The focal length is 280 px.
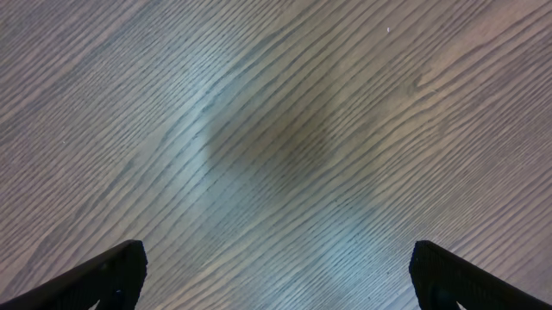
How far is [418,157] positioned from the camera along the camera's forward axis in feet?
0.900

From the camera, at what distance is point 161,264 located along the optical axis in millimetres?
270

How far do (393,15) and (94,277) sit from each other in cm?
28.4

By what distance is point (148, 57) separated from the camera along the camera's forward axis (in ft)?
0.783

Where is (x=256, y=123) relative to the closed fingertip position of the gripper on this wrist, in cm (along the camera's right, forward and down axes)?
(-1.5, 16.1, -6.2)

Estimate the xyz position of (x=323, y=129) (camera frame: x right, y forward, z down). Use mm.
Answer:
(47, 262, -23)

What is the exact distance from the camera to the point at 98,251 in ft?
0.860

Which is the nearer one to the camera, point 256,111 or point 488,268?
point 256,111

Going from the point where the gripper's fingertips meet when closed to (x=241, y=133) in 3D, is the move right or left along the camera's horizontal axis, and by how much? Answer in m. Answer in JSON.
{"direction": "left", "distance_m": 0.029}

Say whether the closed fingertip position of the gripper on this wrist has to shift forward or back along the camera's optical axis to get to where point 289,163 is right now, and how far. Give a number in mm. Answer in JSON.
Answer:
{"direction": "forward", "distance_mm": 169}

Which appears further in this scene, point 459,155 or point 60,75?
point 459,155

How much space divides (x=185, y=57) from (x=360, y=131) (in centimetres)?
17.1

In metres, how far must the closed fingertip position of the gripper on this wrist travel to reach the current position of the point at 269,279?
0.209

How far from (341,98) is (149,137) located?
0.584ft

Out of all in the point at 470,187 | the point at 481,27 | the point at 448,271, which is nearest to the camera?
the point at 448,271

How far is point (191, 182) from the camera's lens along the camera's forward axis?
10.20 inches

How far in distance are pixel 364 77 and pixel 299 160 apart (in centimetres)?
9.7

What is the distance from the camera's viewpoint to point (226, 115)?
252mm

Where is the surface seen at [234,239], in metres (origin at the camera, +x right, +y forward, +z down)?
(-0.038, 0.272, 0.084)

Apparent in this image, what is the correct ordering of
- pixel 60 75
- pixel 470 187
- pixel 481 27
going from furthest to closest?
1. pixel 470 187
2. pixel 481 27
3. pixel 60 75

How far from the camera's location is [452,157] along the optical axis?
0.278m

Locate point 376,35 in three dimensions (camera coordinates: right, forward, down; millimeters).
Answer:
(93, 252, -107)

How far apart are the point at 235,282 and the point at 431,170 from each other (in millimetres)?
226

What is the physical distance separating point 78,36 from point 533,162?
44.8 centimetres

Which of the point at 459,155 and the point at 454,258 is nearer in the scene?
the point at 454,258

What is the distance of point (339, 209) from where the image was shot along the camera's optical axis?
10.87 inches

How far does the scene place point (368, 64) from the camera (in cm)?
25.5
